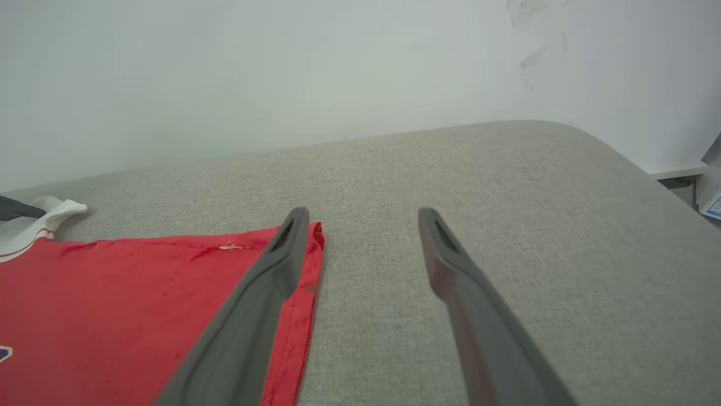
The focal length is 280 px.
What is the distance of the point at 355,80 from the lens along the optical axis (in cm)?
49.2

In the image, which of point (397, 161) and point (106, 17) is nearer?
point (397, 161)

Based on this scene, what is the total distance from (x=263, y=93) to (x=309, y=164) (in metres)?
0.254

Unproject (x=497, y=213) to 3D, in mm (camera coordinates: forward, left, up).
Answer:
(229, -116, -11)

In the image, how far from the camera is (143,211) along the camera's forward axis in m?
0.290

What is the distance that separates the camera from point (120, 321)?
7.36 inches

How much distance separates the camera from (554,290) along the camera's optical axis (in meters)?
0.174

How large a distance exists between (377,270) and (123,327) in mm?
181

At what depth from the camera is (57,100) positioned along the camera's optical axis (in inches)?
19.22

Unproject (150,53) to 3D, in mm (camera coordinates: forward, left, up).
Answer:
(449, 351, 246)

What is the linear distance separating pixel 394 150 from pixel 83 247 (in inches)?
13.07

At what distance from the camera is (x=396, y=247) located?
0.695ft

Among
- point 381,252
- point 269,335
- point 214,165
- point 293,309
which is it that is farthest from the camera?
point 214,165

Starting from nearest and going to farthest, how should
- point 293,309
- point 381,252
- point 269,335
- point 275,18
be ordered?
point 269,335 < point 293,309 < point 381,252 < point 275,18

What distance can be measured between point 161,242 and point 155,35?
0.391m

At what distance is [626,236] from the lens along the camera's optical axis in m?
0.200

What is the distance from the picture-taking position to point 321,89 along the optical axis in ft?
1.638

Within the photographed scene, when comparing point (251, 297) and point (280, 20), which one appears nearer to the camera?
point (251, 297)

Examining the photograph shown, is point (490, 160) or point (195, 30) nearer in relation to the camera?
point (490, 160)

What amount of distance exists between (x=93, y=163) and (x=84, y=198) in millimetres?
336

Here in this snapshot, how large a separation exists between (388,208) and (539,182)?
146 millimetres

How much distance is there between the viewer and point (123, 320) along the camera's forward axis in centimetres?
18.8

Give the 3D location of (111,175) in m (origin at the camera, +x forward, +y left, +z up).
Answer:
(0.394, 0.365, 0.036)
